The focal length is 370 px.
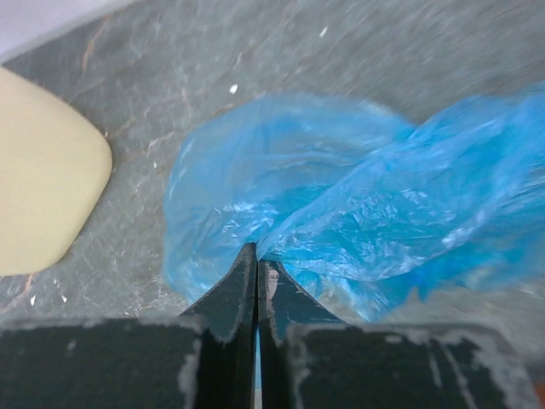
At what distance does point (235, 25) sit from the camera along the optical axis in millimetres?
367

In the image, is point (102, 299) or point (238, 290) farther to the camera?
point (102, 299)

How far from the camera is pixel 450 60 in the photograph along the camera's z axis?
29.5 centimetres

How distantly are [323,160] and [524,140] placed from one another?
14.1 cm

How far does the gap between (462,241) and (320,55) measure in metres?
0.197

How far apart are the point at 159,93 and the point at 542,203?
352 millimetres

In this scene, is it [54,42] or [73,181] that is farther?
[54,42]

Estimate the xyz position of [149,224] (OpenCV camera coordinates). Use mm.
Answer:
(-125, 20, 368)

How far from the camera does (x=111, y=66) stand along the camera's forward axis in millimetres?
415

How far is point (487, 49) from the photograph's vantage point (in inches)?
11.30

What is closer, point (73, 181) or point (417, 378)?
point (417, 378)

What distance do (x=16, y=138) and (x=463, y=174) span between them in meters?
0.337

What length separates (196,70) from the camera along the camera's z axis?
0.375 meters

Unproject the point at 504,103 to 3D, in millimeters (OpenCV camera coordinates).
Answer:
(172, -75, 275)

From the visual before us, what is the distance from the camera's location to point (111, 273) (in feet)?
1.233

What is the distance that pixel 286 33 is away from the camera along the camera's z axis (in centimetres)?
34.7

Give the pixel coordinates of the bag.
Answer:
(373, 196)

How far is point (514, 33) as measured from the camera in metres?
0.282
